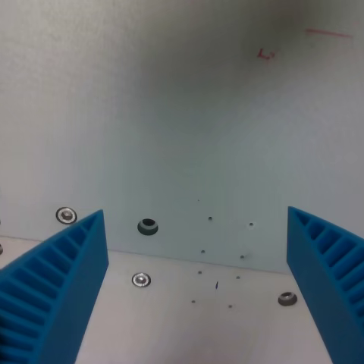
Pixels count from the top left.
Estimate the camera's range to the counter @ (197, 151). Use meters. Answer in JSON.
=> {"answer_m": 0.374}
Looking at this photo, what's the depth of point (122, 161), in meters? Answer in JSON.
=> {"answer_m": 0.379}
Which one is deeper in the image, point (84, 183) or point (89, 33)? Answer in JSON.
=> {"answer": "point (84, 183)"}
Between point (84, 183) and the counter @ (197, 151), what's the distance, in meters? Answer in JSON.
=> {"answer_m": 0.100}
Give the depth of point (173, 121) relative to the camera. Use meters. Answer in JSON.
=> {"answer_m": 0.362}
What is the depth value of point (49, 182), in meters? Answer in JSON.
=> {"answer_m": 0.390}
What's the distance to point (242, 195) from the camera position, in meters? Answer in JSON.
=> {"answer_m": 0.395}
